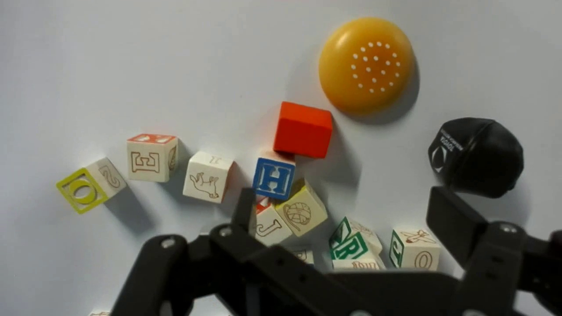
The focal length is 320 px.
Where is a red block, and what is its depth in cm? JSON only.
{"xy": [303, 134], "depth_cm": 23.1}
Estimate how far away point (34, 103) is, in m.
0.260
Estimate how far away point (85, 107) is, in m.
0.260
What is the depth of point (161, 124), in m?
0.263
